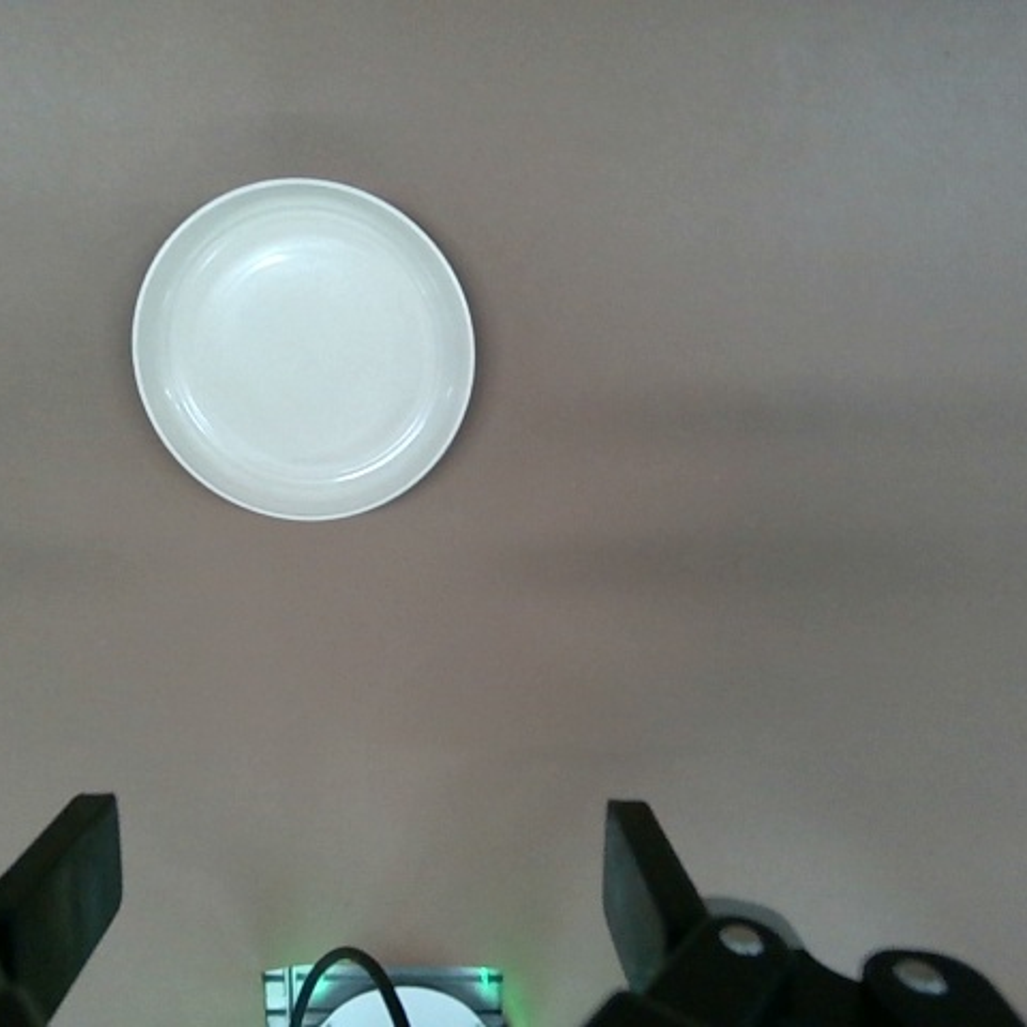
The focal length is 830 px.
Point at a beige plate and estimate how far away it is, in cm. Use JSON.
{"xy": [304, 347], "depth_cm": 50.0}
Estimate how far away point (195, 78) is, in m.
0.454
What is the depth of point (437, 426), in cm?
50.5
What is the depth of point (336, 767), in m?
0.607
